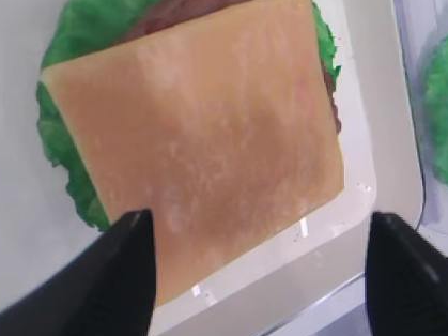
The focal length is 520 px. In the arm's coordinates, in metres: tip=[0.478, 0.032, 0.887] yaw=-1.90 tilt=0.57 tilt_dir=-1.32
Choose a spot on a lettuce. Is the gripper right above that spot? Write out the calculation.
Lettuce: pixel (87, 16)
Going straight down, the gripper lands at: (184, 188)
Gap right in the picture ≈ -0.024 m
Gap up in the picture ≈ 0.054 m
Picture right, in the arm's axes = (cos(yaw), sin(yaw)) = (cos(-1.90), sin(-1.90)) = (-0.323, -0.946)
Picture up, in the arm's axes = (-sin(yaw), cos(yaw)) = (0.946, -0.323)
Move = gap right * picture right + gap up * picture up = -0.024 * (-0.323, -0.946) + 0.054 * (0.946, -0.323) = (0.059, 0.005) m
Target = tip + move = (0.478, 0.032) + (0.059, 0.005) = (0.537, 0.037) m
Length of the move = sqrt(0.059^2 + 0.005^2) = 0.059 m
Lined up (within 0.02 m)? 0.059 >= 0.02, so no
